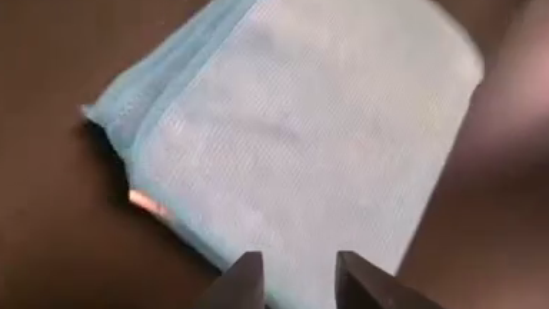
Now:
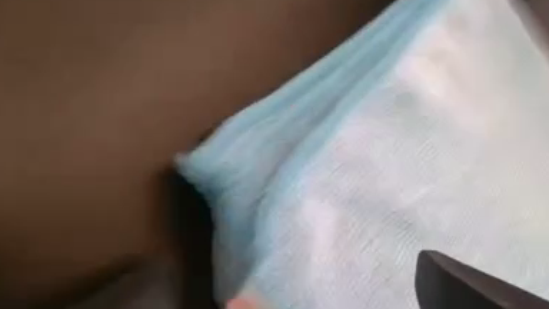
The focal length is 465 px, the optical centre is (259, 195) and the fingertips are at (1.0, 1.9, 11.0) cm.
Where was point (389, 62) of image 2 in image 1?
[245, 9]
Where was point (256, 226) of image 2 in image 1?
[138, 144]
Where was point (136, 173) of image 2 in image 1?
[62, 126]
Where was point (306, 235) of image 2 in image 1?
[180, 146]
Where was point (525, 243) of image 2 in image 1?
[393, 131]
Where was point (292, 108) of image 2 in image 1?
[166, 59]
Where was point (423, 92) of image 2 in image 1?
[280, 27]
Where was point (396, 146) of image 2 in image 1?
[258, 75]
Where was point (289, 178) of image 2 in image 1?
[159, 111]
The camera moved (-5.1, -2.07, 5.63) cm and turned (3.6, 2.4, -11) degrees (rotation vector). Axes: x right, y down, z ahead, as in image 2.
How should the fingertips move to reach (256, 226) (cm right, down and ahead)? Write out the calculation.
In image 1: (138, 144)
Lens distortion: small
Corrected for the turn = (138, 144) rotated by (-3.6, -2.4, 11) degrees = (127, 149)
Parallax in x = 127 - 256 = -129 px
Pixels from centre = 127 - 259 = -132 px
Depth = (focal length × move right - pixels from centre × move ahead) / parallax = (465 × (-5.1) - (-132) × 5.63) / (-129) = (-2371.5 - (-743.16)) / (-129) = -1628.34 / (-129) = 12.6 cm
Right of the camera = (x - centre x) × depth / focal length = (256 - 259) × 12.6 / 465 = -0.1 cm
Down from the camera = (y - centre y) × depth / focal length = (226 - 195) × 12.6 / 465 = 0.8 cm
From the fingertips = (right, down, depth) - fingertips = (-0.1, 0.8, 12.6) - (1.0, 1.9, 11.0) = (-1.1, -1.1, 1.6) cm
If I closed now, would that point be between the fingertips? no
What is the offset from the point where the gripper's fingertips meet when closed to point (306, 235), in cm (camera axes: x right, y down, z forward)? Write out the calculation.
In image 1: (180, 146)
Lens distortion: small
Corrected for the turn = (180, 146) rotated by (-3.6, -2.4, 11) degrees = (168, 159)
Parallax in x = 168 - 306 = -138 px
Pixels from centre = 168 - 259 = -91 px
Depth = (focal length × move right - pixels from centre × move ahead) / parallax = (465 × (-5.1) - (-91) × 5.63) / (-138) = (-2371.5 - (-512.33)) / (-138) = -1859.17 / (-138) = 13.5 cm
Right of the camera = (x - centre x) × depth / focal length = (306 - 259) × 13.5 / 465 = 1.4 cm
Down from the camera = (y - centre y) × depth / focal length = (235 - 195) × 13.5 / 465 = 1.2 cm
From the fingertips = (right, down, depth) - fingertips = (1.4, 1.2, 13.5) - (1.0, 1.9, 11.0) = (0.4, -0.7, 2.5) cm
If I closed now, would that point be between the fingertips? no
